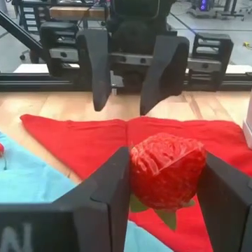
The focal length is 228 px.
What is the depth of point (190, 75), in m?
0.244
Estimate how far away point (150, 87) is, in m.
0.181
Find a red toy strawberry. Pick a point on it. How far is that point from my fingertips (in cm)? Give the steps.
Where the fingertips would meet: at (162, 163), depth ≈ 10.9 cm
Red toy strawberry: at (166, 168), depth ≈ 8.7 cm
Forward = object depth − fingertip depth = 8.7 − 10.9 = -2.2 cm
Right of the fingertips ≈ -0.1 cm
Down from the fingertips ≈ -0.2 cm
Distance = √(forward² + right² + down²) = √((-2.2)² + (-0.1)² + (-0.2)²) = 2.2 cm
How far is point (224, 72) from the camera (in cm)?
23.0
